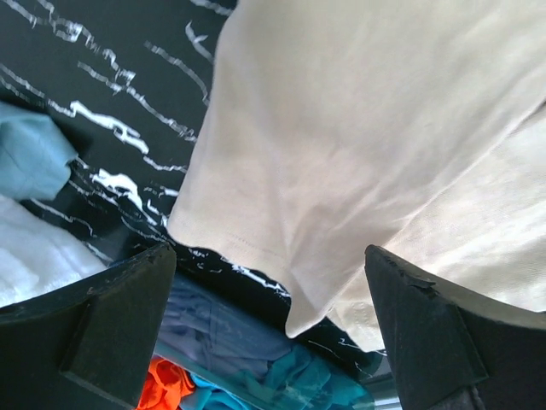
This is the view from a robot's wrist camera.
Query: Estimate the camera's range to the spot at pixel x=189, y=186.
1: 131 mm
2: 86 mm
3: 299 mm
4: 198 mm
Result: 4
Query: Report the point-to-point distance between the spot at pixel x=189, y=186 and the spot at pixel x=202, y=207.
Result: 16 mm
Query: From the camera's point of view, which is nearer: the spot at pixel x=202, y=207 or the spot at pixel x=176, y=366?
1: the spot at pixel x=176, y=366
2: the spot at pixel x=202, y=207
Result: 2
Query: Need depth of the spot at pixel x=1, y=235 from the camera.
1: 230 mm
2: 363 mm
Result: 1
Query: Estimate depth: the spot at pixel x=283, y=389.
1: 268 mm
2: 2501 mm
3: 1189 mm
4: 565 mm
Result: 1
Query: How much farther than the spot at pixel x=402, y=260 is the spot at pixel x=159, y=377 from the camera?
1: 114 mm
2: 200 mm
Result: 1
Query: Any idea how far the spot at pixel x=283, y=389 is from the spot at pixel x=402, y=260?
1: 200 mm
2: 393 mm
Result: 1
